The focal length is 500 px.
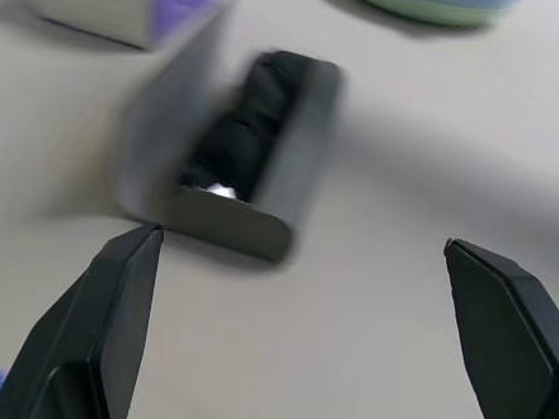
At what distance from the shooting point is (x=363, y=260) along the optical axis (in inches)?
9.64

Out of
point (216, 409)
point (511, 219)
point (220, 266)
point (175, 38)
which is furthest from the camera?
point (175, 38)

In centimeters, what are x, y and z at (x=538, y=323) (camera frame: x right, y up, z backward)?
(4.5, -2.0, -8.7)

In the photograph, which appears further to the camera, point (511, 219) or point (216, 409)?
point (511, 219)

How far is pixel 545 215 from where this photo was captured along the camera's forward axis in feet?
0.983

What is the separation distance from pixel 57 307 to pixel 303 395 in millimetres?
122

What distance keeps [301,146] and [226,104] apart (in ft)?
0.267

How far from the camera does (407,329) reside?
21.9 centimetres

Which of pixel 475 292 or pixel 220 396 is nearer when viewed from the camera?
pixel 475 292

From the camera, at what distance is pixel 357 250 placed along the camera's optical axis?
24.9 cm

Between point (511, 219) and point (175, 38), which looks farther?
point (175, 38)

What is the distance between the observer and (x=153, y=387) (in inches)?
6.97

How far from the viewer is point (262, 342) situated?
20.0cm

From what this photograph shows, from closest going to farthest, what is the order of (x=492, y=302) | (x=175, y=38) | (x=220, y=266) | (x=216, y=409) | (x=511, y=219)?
1. (x=492, y=302)
2. (x=216, y=409)
3. (x=220, y=266)
4. (x=511, y=219)
5. (x=175, y=38)

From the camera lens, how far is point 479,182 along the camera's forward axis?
31.0 cm

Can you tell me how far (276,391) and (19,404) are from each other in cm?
12.8

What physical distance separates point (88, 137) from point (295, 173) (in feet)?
0.392

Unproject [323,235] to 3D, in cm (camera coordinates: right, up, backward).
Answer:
(2.2, -1.3, -25.3)

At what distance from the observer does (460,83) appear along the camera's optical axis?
40.7 centimetres

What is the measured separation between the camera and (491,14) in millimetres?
484

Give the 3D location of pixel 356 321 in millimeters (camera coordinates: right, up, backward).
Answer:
(33, -49, -217)

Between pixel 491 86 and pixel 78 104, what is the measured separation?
31.7cm

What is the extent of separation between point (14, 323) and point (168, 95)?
13.4 cm
